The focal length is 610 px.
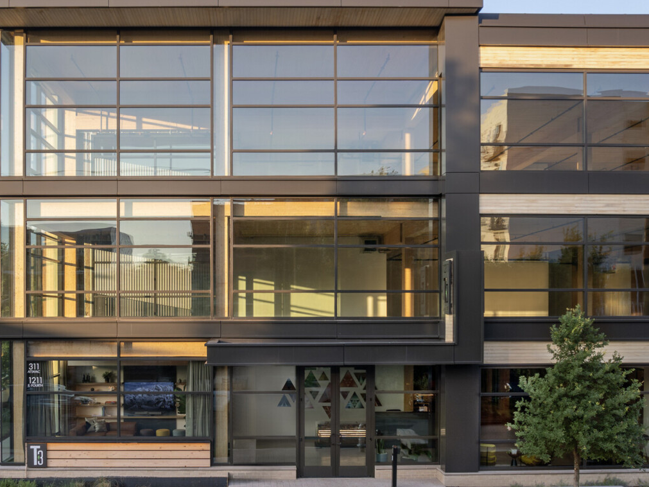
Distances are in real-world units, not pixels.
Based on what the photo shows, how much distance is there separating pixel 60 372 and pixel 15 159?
5643 mm

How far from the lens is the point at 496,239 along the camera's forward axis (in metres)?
15.7

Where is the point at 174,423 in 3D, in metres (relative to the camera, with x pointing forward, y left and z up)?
(15.60, 3.90, -4.68)

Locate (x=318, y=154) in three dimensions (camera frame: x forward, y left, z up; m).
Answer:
(16.08, 0.15, 2.34)

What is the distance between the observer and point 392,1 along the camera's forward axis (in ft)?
50.9

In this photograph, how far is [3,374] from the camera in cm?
1543

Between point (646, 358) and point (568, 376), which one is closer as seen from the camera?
point (568, 376)

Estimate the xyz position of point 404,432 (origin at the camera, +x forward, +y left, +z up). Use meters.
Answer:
(16.00, -2.14, -5.03)

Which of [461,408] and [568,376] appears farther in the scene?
[461,408]

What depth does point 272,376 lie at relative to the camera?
1596cm

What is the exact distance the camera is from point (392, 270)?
16.2 metres

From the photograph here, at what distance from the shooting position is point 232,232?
16.0m

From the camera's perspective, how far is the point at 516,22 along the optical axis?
1585 centimetres

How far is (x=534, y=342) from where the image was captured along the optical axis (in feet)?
50.8

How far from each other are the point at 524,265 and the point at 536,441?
4.86 metres

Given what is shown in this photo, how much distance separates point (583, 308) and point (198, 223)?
10.2m

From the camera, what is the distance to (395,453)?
1484 cm

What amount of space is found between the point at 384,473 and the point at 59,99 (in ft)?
42.8

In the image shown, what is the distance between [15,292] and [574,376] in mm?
13598

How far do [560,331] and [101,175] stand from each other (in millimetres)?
11804
